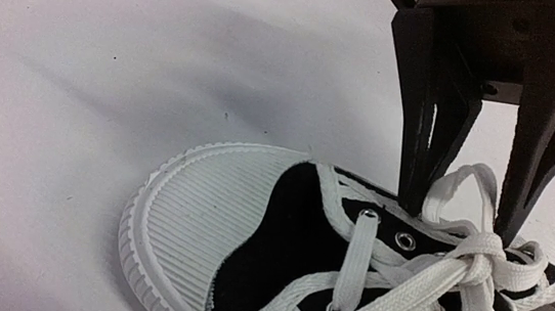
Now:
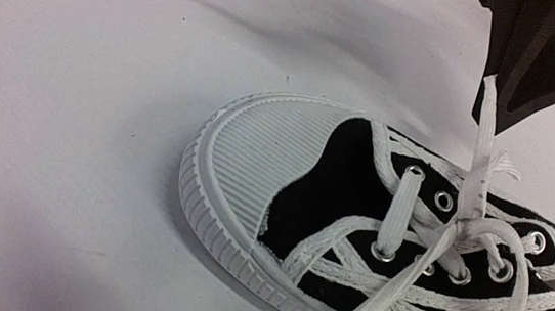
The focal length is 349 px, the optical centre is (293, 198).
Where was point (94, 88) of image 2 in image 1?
[26, 146]
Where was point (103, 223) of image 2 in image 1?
[50, 298]
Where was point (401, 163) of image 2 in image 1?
[354, 208]
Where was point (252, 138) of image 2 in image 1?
[188, 204]
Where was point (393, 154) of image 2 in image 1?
[344, 200]
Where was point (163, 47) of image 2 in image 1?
[94, 93]
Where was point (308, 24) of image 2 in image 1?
[246, 51]
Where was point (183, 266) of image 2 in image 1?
out of view
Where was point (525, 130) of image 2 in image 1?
[479, 140]
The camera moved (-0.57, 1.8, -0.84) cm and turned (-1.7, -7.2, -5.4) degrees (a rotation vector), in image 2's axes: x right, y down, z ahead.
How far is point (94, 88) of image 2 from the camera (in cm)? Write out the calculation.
Match in image 1: (26, 146)
Lens distortion: too large to triangulate
Depth by eye ≈ 17.1 cm
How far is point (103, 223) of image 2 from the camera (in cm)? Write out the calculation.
Match in image 1: (50, 298)
Lens distortion: too large to triangulate
Depth by eye ≈ 13.8 cm
